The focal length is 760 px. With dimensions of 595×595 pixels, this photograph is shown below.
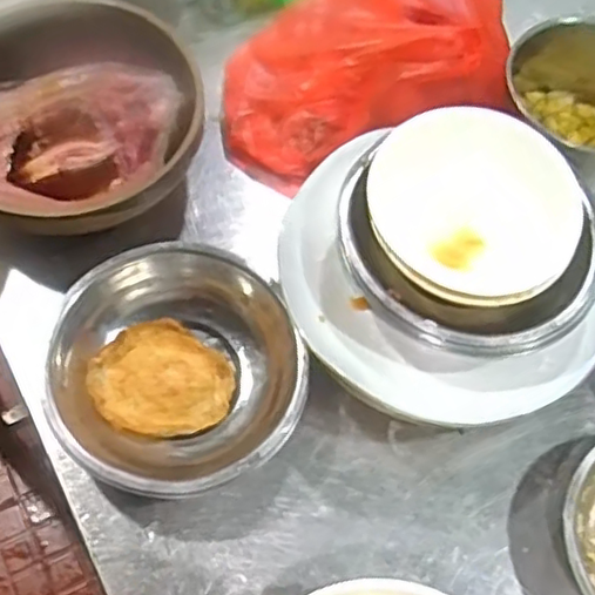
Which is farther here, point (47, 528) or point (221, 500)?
point (47, 528)

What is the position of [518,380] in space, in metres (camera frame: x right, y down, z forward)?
(0.158, 0.060, 0.547)

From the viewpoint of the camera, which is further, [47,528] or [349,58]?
[47,528]

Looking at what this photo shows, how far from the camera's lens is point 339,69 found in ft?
2.115

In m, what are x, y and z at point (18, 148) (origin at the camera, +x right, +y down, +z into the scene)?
(-0.240, -0.128, 0.647)

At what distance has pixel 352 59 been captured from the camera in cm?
63.9

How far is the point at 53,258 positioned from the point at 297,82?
259 mm

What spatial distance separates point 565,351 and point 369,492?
175 millimetres

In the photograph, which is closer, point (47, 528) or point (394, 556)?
point (394, 556)

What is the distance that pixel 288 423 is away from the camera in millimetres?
525

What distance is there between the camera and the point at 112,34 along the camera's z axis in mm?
992

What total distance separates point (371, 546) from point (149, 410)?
190 millimetres

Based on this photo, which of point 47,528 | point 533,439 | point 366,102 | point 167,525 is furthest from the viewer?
point 47,528

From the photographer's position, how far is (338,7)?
0.701 m

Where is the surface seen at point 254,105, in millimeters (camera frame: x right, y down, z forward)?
(-39, -168, 674)

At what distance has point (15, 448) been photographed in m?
1.252

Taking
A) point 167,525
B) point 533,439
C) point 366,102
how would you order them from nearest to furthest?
point 167,525, point 533,439, point 366,102

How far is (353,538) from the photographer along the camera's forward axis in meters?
0.542

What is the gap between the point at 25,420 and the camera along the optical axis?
127.7 centimetres

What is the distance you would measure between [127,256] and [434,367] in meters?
0.242

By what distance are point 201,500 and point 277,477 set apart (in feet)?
0.193

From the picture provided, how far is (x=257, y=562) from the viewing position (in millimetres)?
526

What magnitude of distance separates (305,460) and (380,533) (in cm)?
7.6
